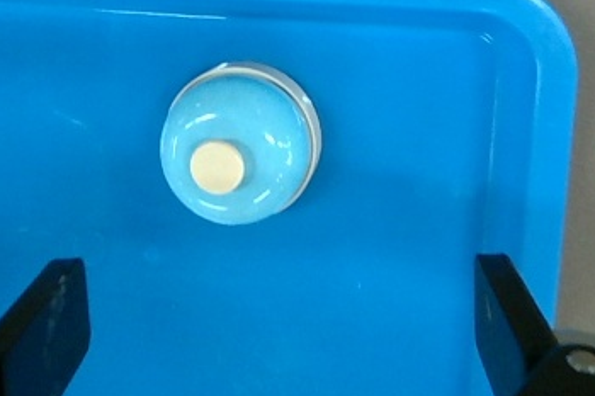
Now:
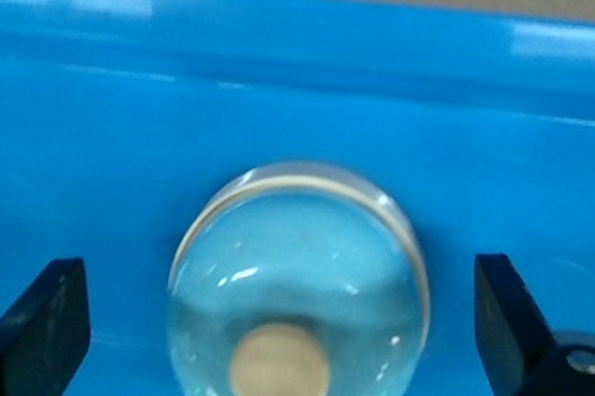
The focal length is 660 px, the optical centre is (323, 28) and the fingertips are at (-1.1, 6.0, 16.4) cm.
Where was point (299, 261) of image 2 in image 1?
[233, 112]
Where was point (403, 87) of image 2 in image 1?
[300, 12]
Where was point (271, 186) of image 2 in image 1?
[220, 73]
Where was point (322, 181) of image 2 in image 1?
[250, 70]
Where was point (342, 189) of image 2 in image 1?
[263, 75]
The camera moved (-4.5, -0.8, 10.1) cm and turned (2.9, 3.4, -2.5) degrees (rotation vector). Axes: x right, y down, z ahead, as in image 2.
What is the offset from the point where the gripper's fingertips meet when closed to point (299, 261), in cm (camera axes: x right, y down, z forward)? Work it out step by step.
Same point in image 1: (233, 112)
Lens distortion: small
With the camera's turn undone = (233, 112) rotated by (-2.9, -3.4, 2.5) degrees = (187, 142)
Disparity in y = 142 - 261 = -119 px
Pixels from centre = 142 - 28 = 114 px
Depth = (focal length · move down - pixels from centre · move ahead) / disparity = (660 · (-0.8) - 114 · 10.1) / (-119) = (-528 - 1151.4) / (-119) = -1679.4 / (-119) = 14.1 cm
Right of the camera = (x - centre x) · depth / focal length = (299 - 323) · 14.1 / 660 = -0.5 cm
Down from the camera = (y - centre y) · depth / focal length = (261 - 28) · 14.1 / 660 = 5.0 cm
From the fingertips = (right, down, depth) - fingertips = (-0.5, 5.0, 14.1) - (-1.1, 6.0, 16.4) = (0.6, -1.0, -2.3) cm
Between the fingers? maybe
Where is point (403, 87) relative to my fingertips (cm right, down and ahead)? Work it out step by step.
Same point in image 1: (300, 12)
Lens distortion: small
With the camera's turn undone = (300, 12) rotated by (-2.9, -3.4, 2.5) degrees = (261, 44)
Disparity in x = 261 - 403 = -142 px
Pixels from centre = 261 - 323 = -62 px
Depth = (focal length · move right - pixels from centre · move ahead) / disparity = (660 · (-4.5) - (-62) · 10.1) / (-142) = (-2970 - (-626.2)) / (-142) = -2343.8 / (-142) = 16.5 cm
Right of the camera = (x - centre x) · depth / focal length = (403 - 323) · 16.5 / 660 = 2.0 cm
Down from the camera = (y - centre y) · depth / focal length = (87 - 28) · 16.5 / 660 = 1.5 cm
From the fingertips = (right, down, depth) - fingertips = (2.0, 1.5, 16.5) - (-1.1, 6.0, 16.4) = (3.1, -4.5, 0.1) cm
Between the fingers? no
